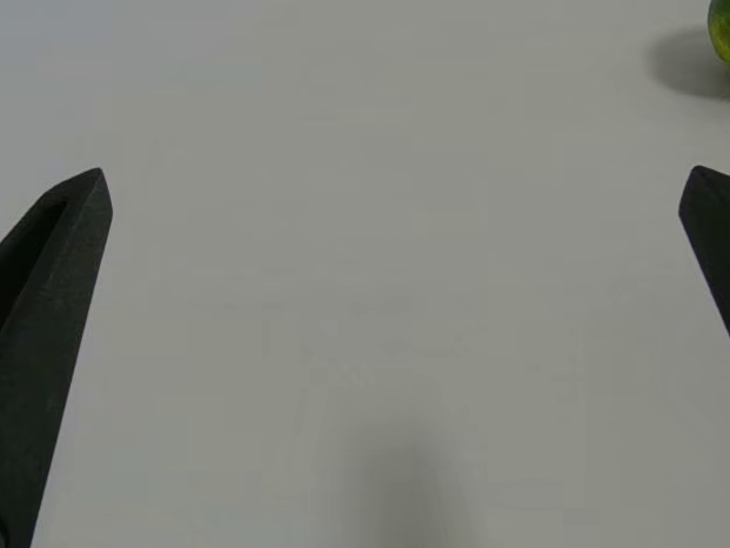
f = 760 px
**Depth estimate for point (61, 195), please. Answer in mm.**
107

**depth check: point (594, 309) beyond point (688, 482)? Answer yes or no.**
Yes

**Distance of point (707, 109) from camera < 100 mm? Answer yes or no.**
No

**Depth of point (516, 316) from the viewer? Answer in mm.**
249

